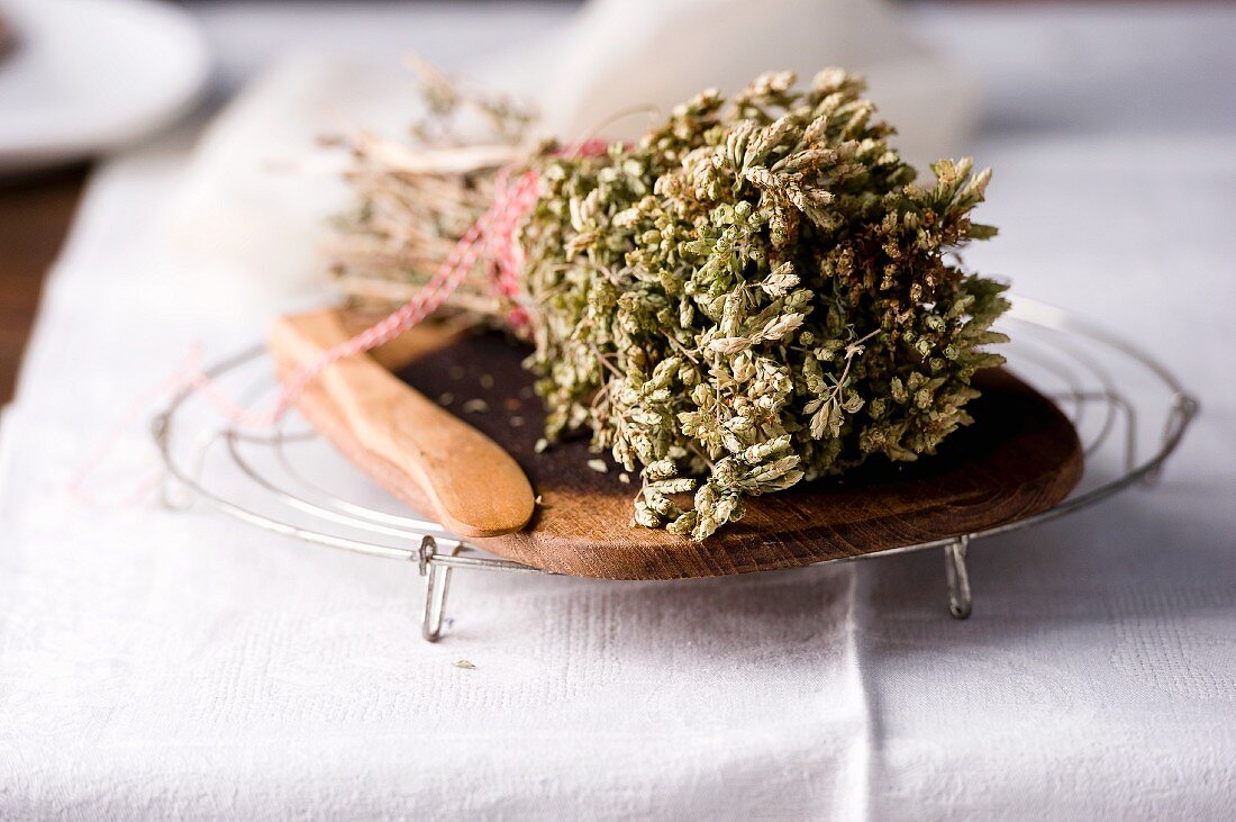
> Need the wooden board at pixel column 770, row 525's length.
Estimated 213 mm.
> For a two-finger grasp, how wide is the wire rack foot at pixel column 959, row 578?
Maybe 6 mm.
> please estimate depth for the bundle of dried herbs
That's 524 mm.
> Let me know the depth of the wooden board at pixel column 770, row 525.
I'd say 522 mm.
